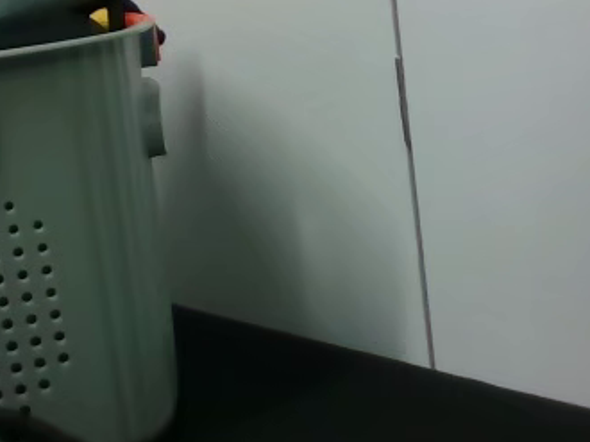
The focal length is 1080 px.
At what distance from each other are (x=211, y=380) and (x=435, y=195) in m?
0.17

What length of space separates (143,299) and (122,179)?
0.06 meters

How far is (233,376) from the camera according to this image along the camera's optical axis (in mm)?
641

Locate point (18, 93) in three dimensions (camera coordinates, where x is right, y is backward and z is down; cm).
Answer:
(-11.5, -44.4, -5.3)

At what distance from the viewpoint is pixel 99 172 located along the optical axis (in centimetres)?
47.0

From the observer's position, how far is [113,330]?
49.5 centimetres

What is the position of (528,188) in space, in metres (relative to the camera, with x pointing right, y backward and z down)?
(0.114, -0.538, -0.016)

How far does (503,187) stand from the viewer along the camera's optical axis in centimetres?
54.9

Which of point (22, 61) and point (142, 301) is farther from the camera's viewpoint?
point (142, 301)

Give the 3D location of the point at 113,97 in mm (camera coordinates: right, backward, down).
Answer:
(-79, -467, -54)

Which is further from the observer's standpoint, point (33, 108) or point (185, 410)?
point (185, 410)

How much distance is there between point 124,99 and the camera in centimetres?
47.4

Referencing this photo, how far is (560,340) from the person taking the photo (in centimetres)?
55.0

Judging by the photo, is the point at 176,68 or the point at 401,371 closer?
the point at 401,371

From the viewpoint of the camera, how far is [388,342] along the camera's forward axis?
25.26 inches

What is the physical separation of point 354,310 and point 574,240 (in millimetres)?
168

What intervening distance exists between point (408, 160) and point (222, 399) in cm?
16.9

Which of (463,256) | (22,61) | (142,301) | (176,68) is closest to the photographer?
(22,61)

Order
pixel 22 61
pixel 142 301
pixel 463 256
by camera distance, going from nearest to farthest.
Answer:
pixel 22 61, pixel 142 301, pixel 463 256

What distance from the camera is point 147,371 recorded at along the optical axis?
0.52 m

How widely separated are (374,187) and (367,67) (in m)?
0.07

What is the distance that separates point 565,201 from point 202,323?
30.6 centimetres

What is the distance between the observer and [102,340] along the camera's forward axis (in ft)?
1.62
